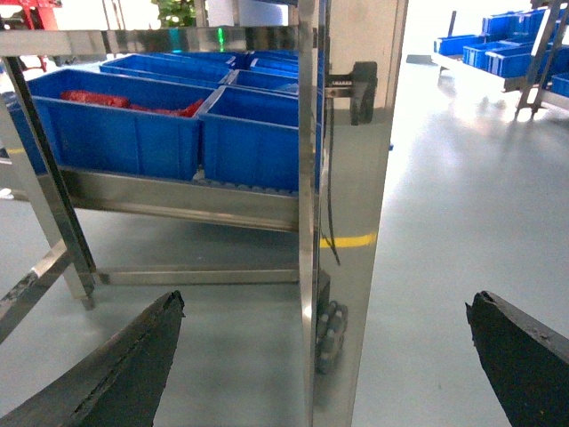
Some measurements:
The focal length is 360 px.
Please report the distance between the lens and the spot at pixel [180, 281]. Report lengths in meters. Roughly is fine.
Looks like 1.00 meters.
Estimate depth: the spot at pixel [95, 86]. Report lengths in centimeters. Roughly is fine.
Depth: 110 centimeters.
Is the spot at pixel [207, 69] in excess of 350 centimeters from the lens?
no
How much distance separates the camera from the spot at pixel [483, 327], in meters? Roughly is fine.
Approximately 0.09 meters.
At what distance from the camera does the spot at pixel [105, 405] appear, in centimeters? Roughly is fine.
Roughly 7 centimeters.
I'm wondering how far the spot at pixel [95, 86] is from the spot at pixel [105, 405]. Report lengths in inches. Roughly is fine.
About 50 inches.
